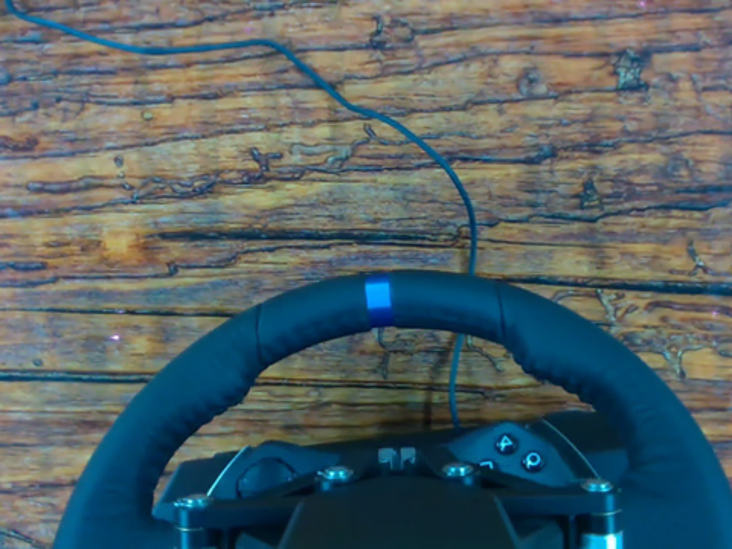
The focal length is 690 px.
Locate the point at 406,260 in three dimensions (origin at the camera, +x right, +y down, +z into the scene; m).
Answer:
(0.025, -0.009, 0.426)

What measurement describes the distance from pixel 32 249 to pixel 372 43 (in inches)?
9.63

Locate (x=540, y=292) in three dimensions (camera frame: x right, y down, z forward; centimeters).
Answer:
(10.8, 1.1, 42.2)

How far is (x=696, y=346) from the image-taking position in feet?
1.378

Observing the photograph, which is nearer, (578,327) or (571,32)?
(578,327)

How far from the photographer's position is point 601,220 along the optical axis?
16.35 inches

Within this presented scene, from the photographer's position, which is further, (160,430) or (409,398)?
(409,398)

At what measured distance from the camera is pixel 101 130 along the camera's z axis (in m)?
0.430

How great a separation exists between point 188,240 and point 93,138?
8.3 cm

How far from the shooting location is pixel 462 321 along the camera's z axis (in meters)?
0.334

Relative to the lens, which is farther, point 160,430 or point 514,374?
point 514,374

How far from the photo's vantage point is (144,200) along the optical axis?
43.3 centimetres

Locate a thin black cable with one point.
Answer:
(366, 110)

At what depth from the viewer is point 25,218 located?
438 mm

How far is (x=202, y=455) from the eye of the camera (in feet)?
1.469

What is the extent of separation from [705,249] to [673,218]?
0.028m

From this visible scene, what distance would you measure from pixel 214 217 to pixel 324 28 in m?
0.131

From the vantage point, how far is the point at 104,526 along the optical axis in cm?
28.4
